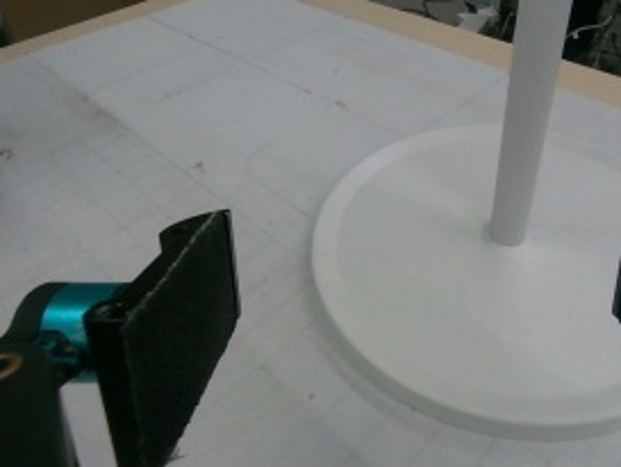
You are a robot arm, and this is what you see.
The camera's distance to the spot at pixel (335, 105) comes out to 15 inches.
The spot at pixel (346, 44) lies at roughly 18 inches from the camera.
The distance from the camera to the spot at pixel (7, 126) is 17 inches.
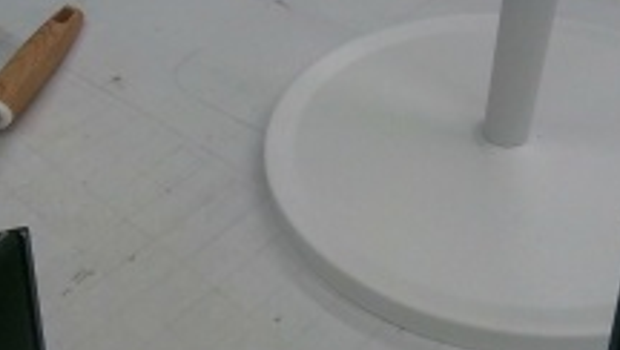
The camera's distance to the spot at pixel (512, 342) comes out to 8 inches.
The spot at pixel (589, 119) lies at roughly 11 inches from the camera.
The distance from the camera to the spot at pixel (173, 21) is 16 inches.
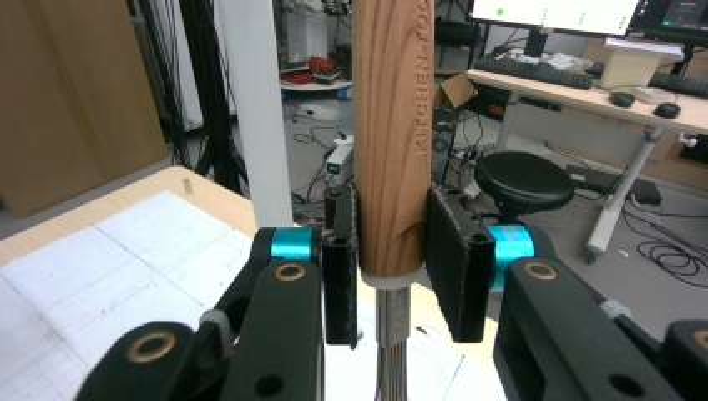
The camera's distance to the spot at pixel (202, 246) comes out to 22 inches.
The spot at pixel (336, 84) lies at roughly 114 inches from the camera.
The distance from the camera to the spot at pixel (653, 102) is 47 inches.
